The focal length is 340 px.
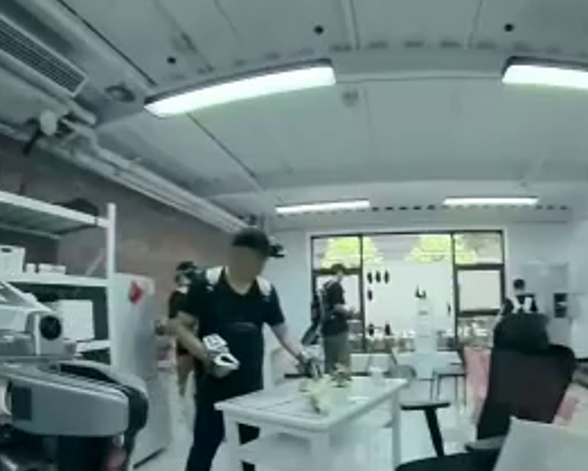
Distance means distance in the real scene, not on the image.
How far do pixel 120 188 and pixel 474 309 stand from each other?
469.3 centimetres

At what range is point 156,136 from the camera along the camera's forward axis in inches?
137.91

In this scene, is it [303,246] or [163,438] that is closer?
[163,438]

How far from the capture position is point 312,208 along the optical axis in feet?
15.40

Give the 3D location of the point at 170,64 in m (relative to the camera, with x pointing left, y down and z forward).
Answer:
(0.907, -1.239, 2.461)

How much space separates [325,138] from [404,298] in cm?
252.9

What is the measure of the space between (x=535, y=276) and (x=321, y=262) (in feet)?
10.69

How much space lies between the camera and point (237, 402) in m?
1.44

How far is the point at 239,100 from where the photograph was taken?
294.4cm

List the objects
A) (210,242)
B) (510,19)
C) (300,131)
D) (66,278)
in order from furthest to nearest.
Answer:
(210,242), (300,131), (66,278), (510,19)

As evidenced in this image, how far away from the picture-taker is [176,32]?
2.16 meters

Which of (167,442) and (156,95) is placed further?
(167,442)

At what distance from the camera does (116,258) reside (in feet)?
11.34

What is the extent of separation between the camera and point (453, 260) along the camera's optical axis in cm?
452.1

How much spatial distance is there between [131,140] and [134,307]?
1.77 m

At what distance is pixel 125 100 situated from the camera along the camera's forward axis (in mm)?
2154

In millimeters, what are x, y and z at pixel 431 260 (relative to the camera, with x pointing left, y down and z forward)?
(-1961, 305, 4642)

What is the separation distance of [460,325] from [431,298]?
1.951 ft

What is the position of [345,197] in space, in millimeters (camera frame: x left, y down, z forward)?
(-715, -551, 4855)

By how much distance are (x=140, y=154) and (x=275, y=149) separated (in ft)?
4.87

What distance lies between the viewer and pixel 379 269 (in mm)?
4855

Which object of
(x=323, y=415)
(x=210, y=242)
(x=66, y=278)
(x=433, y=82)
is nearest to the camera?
(x=323, y=415)

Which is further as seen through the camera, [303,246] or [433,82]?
[303,246]
